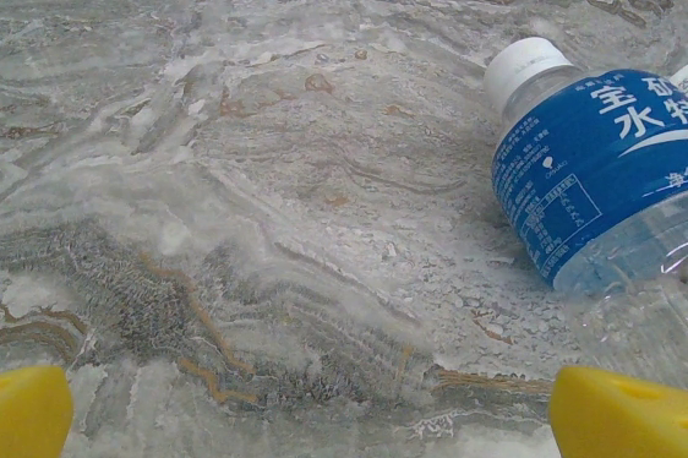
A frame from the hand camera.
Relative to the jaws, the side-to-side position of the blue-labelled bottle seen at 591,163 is 8 cm to the right.
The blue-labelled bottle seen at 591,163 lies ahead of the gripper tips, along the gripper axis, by 6 cm.
